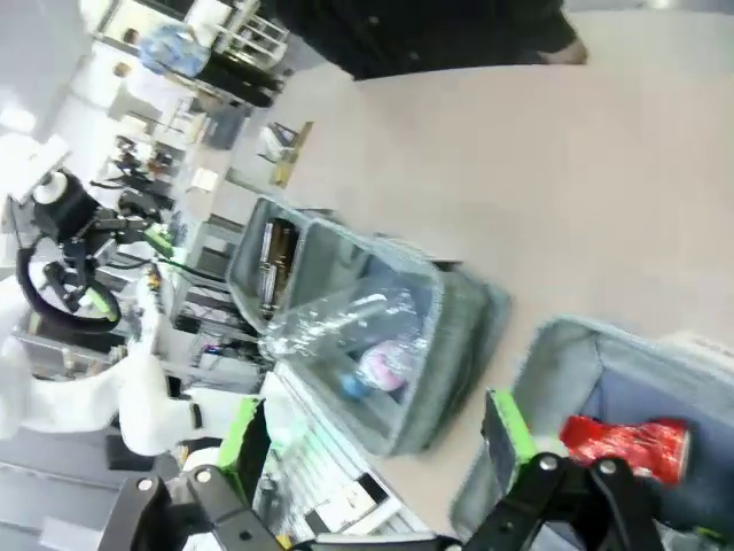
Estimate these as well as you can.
Give me the range from the camera to the spot at pixel (555, 503).
Options: 171 mm | 88 mm | 331 mm
88 mm
camera to the spot at pixel (427, 302) distance pls
Options: 523 mm | 260 mm | 1052 mm | 2115 mm
523 mm
Less than 1500 mm between the lens and the spot at pixel (332, 180)?
Options: Yes | No
Yes
does the camera sit more than 980 mm from the spot at pixel (201, 248)
Options: Yes | No
Yes
closest to cam between the spot at pixel (606, 134) and the spot at pixel (158, 305)?
Options: the spot at pixel (606, 134) | the spot at pixel (158, 305)
the spot at pixel (606, 134)
what depth is the spot at pixel (213, 45) at
Options: 7486 mm | 13258 mm | 4227 mm | 23480 mm
4227 mm
Tell me how far it is between the spot at pixel (555, 503) and the spot at pixel (158, 305).
Options: 4661 mm | 8399 mm | 2587 mm | 1435 mm
2587 mm
how far between the spot at pixel (606, 134) and the spot at pixel (201, 248)
Options: 1348 mm | 2044 mm | 889 mm
2044 mm
